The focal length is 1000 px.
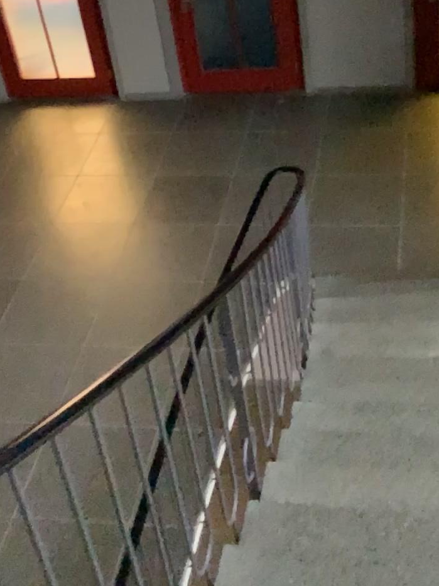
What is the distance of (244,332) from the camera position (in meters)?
3.61

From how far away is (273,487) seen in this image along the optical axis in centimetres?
344

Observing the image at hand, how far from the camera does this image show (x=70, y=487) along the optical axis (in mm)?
1959

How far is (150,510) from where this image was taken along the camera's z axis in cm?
244

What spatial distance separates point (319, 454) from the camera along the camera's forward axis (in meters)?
3.75

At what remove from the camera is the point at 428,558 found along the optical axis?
9.82ft

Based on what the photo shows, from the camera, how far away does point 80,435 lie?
6.63 ft

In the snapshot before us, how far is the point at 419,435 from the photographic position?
3.91m

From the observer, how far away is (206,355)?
2939mm
